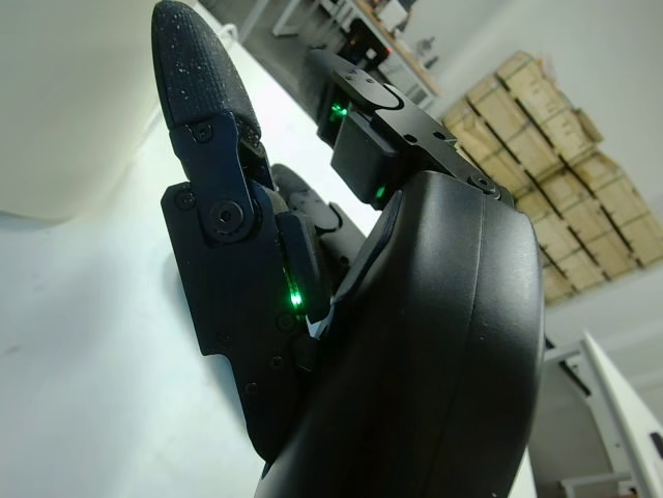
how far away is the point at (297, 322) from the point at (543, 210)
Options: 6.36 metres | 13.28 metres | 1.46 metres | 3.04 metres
3.04 metres

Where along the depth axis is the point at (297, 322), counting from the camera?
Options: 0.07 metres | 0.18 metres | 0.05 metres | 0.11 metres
0.07 metres

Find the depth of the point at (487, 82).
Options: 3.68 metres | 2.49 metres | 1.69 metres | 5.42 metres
2.49 metres

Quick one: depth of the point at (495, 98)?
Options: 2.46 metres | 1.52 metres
2.46 metres

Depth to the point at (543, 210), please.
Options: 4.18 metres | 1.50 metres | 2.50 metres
2.50 metres

